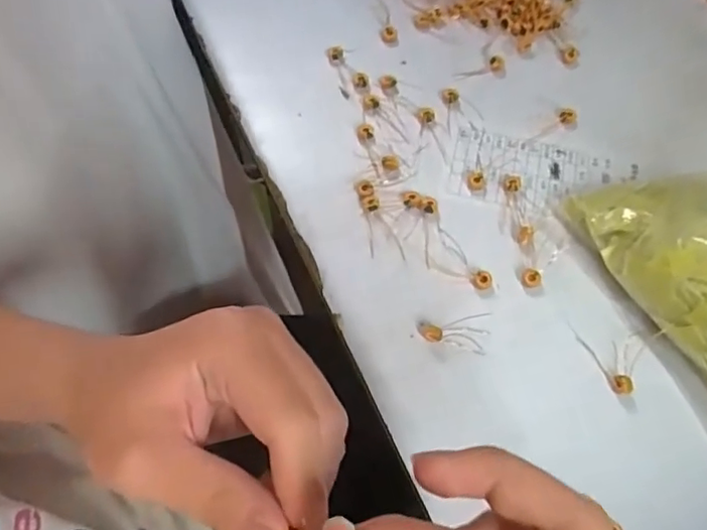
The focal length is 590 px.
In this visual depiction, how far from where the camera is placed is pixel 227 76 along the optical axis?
43.3 centimetres

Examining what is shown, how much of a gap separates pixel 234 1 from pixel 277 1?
3.5 cm

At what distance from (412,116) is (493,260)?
0.398 feet

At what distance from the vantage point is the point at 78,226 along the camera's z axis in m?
0.446

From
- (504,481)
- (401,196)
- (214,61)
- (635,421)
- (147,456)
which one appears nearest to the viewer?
(504,481)

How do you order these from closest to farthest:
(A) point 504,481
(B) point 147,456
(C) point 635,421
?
1. (A) point 504,481
2. (B) point 147,456
3. (C) point 635,421

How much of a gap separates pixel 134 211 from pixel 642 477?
0.404 m

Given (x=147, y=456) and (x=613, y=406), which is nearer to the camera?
(x=147, y=456)

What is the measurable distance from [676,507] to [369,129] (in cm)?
29.2

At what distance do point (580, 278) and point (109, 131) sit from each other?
347 millimetres

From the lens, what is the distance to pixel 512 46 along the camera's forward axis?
458 millimetres

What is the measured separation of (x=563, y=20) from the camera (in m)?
0.467

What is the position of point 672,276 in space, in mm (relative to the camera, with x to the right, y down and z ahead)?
(173, 6, 318)

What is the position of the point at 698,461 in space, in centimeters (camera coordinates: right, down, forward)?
(18.8, 10.7, 32.0)

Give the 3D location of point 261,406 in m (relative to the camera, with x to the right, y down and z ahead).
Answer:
(-0.029, 0.045, 0.187)

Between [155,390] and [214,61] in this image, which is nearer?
[155,390]

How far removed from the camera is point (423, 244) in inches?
14.80

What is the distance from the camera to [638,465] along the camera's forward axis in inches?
12.69

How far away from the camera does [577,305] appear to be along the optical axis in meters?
0.362

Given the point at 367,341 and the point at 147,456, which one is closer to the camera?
the point at 147,456

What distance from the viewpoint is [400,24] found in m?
0.464

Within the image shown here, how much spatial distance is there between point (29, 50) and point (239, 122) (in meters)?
0.134

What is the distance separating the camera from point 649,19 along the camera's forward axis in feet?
1.583
